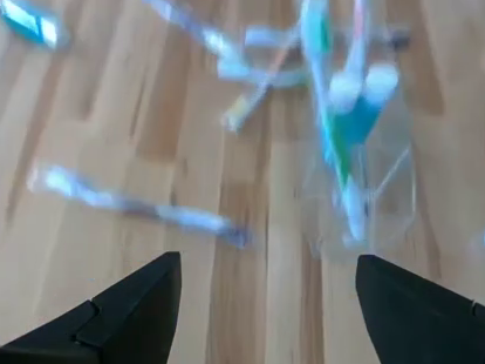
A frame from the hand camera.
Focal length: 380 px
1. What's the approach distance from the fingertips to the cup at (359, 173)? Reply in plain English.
The forward offset of the cup at (359, 173) from the gripper's fingertips along the tool axis is 24.4 centimetres.
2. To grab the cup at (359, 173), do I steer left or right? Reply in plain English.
For alignment with the cup at (359, 173), the direction of travel is right.
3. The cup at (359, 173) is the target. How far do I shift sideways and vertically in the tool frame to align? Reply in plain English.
In the tool frame, pointing the fingers straight at the cup at (359, 173) calls for a shift of 10.0 centimetres to the right and 3.1 centimetres down.
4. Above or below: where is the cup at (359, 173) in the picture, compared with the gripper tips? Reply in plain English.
The cup at (359, 173) appears above the gripper tips in the picture.
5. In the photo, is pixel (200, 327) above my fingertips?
No.
